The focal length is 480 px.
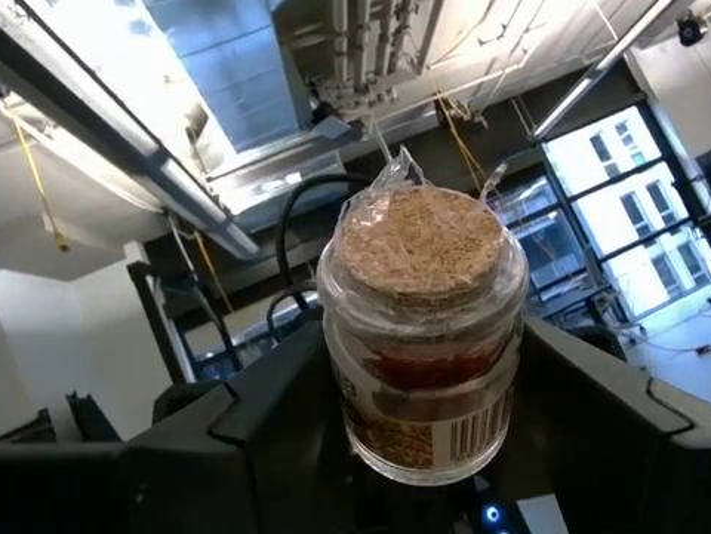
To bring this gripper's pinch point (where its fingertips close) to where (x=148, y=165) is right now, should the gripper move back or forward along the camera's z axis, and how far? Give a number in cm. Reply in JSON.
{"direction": "forward", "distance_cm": 209.5}

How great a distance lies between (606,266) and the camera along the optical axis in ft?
15.375

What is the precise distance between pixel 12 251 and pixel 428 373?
16.182 feet

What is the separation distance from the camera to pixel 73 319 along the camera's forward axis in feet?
14.624

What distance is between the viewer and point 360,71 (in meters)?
3.320

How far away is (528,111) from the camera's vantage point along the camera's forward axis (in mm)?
5025

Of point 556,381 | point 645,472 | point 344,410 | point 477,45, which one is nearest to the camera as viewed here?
point 645,472

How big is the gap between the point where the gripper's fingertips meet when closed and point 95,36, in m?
2.560

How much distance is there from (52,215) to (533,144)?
14.631 ft

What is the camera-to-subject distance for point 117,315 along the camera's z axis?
4703 mm

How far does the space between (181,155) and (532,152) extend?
11.458ft

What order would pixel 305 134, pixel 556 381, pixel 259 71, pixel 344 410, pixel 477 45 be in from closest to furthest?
pixel 556 381 → pixel 344 410 → pixel 259 71 → pixel 305 134 → pixel 477 45

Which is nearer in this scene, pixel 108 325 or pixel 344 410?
pixel 344 410

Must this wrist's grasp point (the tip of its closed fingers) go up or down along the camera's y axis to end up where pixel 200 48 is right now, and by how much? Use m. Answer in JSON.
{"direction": "up", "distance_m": 0.906}

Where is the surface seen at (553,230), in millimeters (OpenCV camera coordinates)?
(2033, -374, 4827)

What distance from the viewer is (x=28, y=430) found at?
140.37 inches

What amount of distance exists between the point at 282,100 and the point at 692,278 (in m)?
4.349

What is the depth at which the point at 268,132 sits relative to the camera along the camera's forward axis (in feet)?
9.432

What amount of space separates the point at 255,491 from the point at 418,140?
5207 millimetres

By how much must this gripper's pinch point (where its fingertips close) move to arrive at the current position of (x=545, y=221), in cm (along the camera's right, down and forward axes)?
(194.7, -48.5, 474.2)

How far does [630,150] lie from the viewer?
4861mm

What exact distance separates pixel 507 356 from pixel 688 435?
32 mm

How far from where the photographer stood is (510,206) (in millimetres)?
4953

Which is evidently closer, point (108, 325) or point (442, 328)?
point (442, 328)

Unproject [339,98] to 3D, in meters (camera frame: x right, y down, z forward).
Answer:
(-0.110, -1.237, 3.548)

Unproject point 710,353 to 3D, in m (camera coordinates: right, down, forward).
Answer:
(2.691, 0.658, 3.466)

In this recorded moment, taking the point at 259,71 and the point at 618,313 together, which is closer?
the point at 259,71
